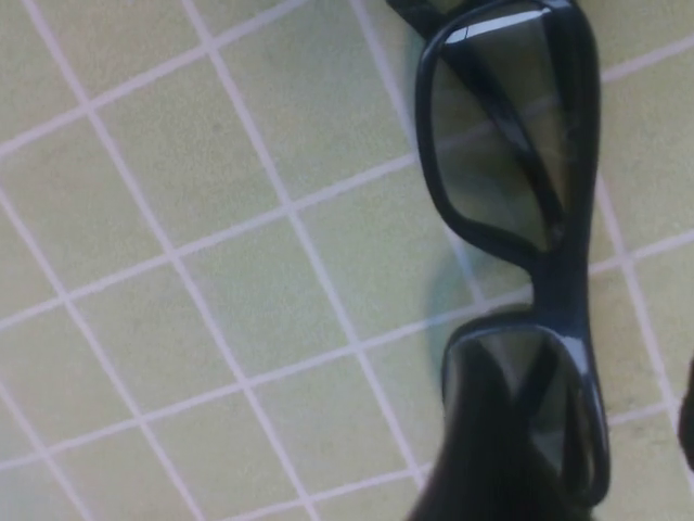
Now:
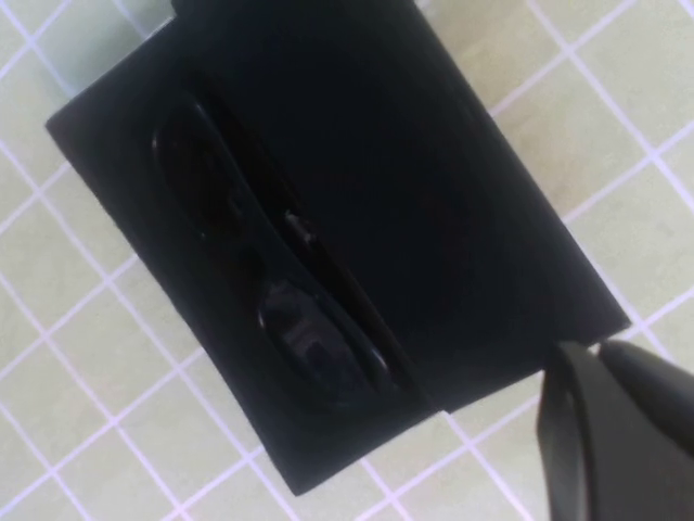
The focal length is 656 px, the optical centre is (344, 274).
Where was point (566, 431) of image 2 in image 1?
on the gripper
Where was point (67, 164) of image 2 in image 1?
out of view
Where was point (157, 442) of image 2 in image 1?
out of view
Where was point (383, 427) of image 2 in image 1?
out of view
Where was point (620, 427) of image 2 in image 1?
on the gripper
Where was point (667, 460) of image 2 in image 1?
on the gripper
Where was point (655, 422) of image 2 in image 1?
on the gripper
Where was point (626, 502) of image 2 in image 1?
on the gripper
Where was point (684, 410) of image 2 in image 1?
on the gripper
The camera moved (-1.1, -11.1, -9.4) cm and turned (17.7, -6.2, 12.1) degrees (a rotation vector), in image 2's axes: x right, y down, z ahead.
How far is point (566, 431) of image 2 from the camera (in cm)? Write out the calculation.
Same point in image 1: it moves with the camera, so can't triangulate
Depth ≈ 8.6 cm
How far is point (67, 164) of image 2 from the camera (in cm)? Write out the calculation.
Same point in image 1: out of view, so can't triangulate
Depth ≈ 28.4 cm
